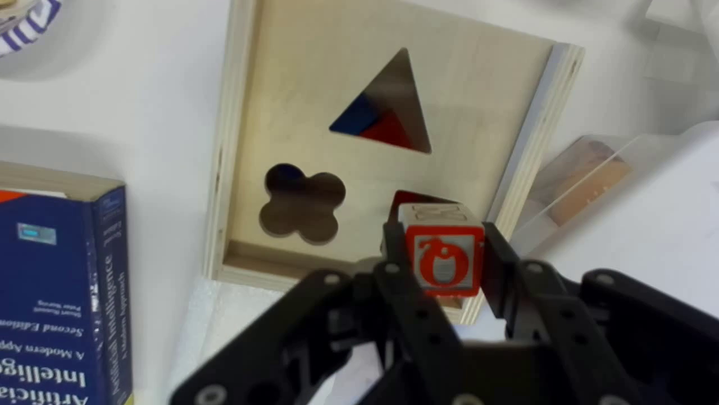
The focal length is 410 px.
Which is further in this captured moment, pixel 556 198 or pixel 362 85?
pixel 556 198

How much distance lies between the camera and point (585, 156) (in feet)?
1.008

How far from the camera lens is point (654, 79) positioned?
30.2 cm

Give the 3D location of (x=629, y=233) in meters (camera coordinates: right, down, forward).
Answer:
(0.148, 0.016, 0.228)

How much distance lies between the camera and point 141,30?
11.00 inches

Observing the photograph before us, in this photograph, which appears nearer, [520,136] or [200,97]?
[520,136]

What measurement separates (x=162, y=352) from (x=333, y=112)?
320 mm

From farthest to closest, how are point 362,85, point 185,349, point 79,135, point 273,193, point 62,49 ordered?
point 185,349, point 79,135, point 62,49, point 273,193, point 362,85

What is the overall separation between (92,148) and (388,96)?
249 mm

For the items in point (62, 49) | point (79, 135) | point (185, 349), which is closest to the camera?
point (62, 49)

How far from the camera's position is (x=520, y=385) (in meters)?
0.084

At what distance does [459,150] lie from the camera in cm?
19.1

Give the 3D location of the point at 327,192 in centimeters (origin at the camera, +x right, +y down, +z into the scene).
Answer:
(-1.7, -0.6, 20.1)

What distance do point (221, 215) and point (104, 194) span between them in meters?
0.166

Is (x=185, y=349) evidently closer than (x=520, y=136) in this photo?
No

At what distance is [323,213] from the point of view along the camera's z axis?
0.205 metres

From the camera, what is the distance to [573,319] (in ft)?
0.313

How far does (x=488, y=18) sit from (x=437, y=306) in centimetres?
24.6

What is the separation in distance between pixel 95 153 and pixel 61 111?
36mm

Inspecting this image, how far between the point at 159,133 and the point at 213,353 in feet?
0.678

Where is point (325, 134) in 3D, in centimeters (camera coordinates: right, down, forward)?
(-1.7, -3.1, 18.7)

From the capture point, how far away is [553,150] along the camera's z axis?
321mm

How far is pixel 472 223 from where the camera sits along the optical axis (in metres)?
0.159
